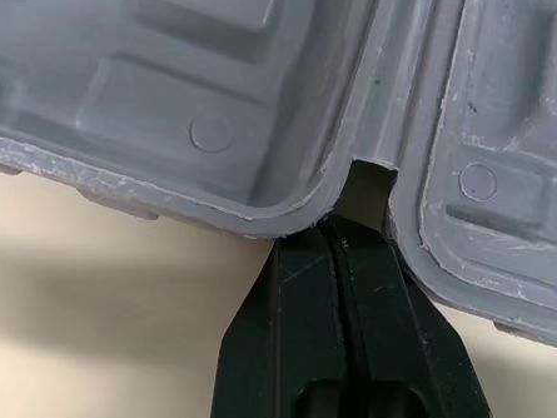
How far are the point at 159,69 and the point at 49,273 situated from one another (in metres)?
0.045

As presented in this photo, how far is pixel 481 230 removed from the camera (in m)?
0.081

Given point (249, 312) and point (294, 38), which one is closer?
point (249, 312)

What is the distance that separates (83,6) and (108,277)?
5.5cm

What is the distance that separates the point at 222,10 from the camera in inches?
3.96

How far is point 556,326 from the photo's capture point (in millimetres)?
76

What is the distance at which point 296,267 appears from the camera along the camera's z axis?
2.82 inches

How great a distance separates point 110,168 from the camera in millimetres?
76

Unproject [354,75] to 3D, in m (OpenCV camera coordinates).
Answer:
(0.013, -0.023, 0.084)

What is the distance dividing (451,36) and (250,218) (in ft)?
0.165

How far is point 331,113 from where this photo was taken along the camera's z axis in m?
0.086

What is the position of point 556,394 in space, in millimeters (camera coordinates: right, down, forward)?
(55, 37, 96)

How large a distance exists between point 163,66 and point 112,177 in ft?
0.108

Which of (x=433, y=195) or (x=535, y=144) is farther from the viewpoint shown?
(x=535, y=144)

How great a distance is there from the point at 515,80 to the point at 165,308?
86 millimetres

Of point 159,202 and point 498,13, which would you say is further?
point 498,13

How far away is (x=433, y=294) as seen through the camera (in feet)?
0.250

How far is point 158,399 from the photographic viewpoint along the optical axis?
0.298 feet

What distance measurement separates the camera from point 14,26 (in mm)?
94

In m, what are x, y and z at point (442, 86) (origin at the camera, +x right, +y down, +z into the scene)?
(0.029, -0.021, 0.085)
